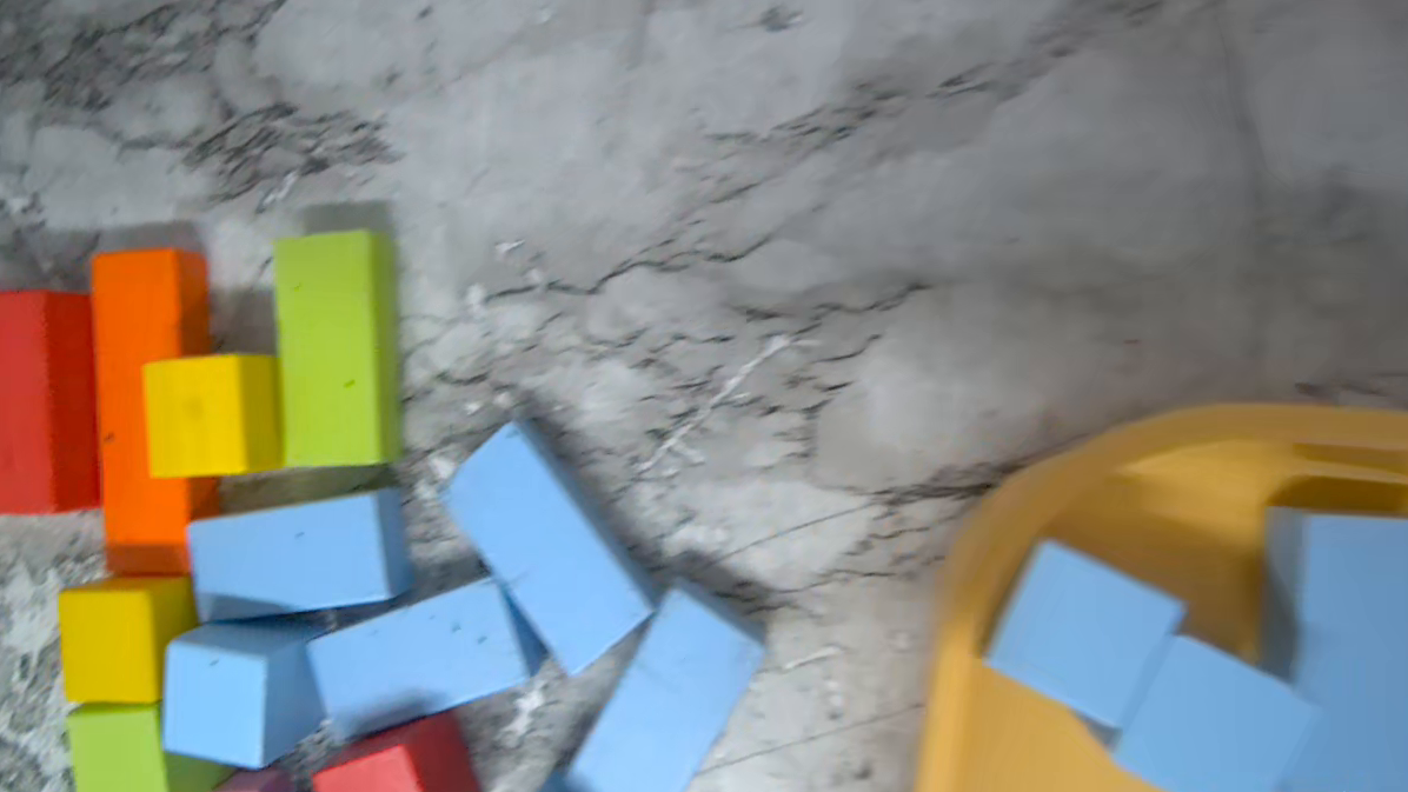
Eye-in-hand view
Q1. Can I get the width of the blue block at column 577, row 586? Use a full sentence.
A1. To fit around the blue block at column 577, row 586, the fingers should spread 1.3 in.

Q2. Which sits closer to the camera, the blue cube at column 1088, row 625 or the blue block at column 577, row 586, in this frame? Use a full sentence.
A2. When the blue cube at column 1088, row 625 and the blue block at column 577, row 586 are compared by distance to the camera, the closer is the blue cube.

Q3. Estimate the true distance between the blue cube at column 1088, row 625 and the blue block at column 577, row 586. Use a full sentence.
A3. From the blue cube at column 1088, row 625 to the blue block at column 577, row 586 it is 4.7 in.

Q4. Could you tell me whether the yellow block at column 123, row 620 would fit into a gap 2 in wide? Return a boolean.
A4. True

Q5. How far off is the yellow block at column 123, row 620 from whoever took this picture? Use a full sentence.
A5. The depth of the yellow block at column 123, row 620 is 8.7 in.

Q6. What's the overall length of the blue block at column 577, row 586? Use a full sentence.
A6. Judging from the image, the blue block at column 577, row 586 is about 2.4 in long.

